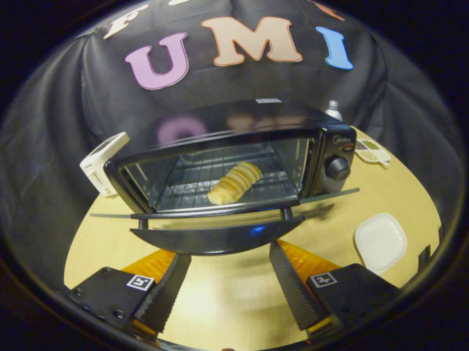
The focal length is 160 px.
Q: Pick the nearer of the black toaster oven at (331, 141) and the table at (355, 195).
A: the black toaster oven
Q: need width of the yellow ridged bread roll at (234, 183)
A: 0.04 m
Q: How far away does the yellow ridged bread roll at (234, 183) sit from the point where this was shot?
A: 0.23 m
